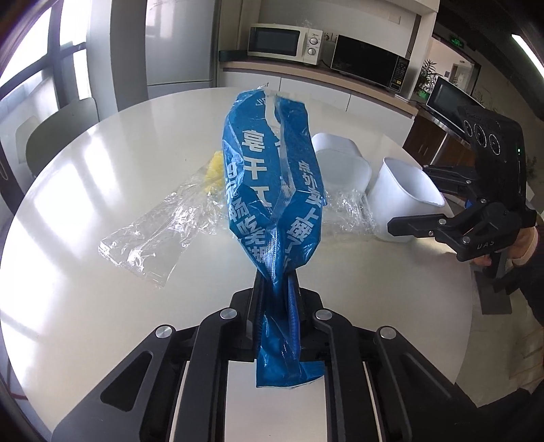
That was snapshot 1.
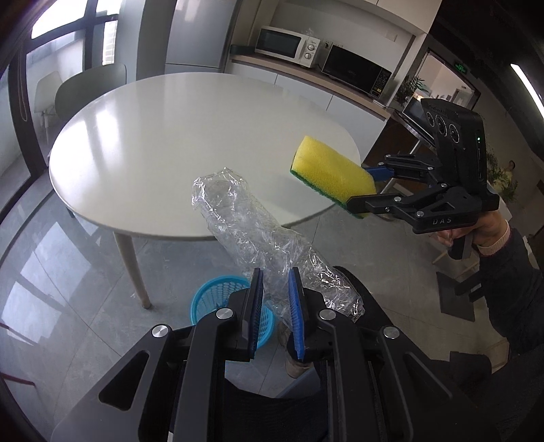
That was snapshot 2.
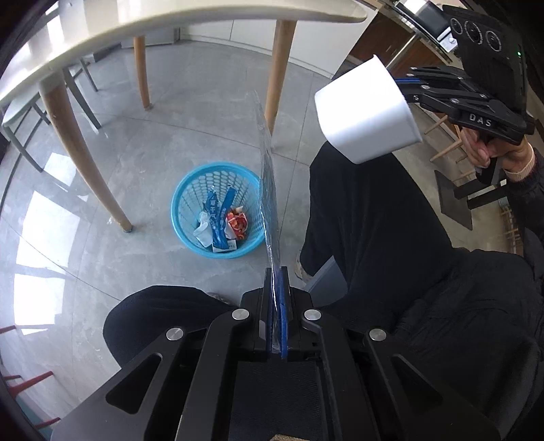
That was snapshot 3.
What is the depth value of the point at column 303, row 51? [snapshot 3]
roughly 100.8 cm
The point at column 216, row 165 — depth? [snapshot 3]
roughly 54.0 cm
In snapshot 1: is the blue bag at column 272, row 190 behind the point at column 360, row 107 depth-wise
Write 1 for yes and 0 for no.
0
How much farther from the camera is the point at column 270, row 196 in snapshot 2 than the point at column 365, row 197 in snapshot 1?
9.8 cm
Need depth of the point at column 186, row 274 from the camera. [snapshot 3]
roughly 67.4 cm
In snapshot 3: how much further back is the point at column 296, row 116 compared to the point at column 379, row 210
roughly 68.6 cm
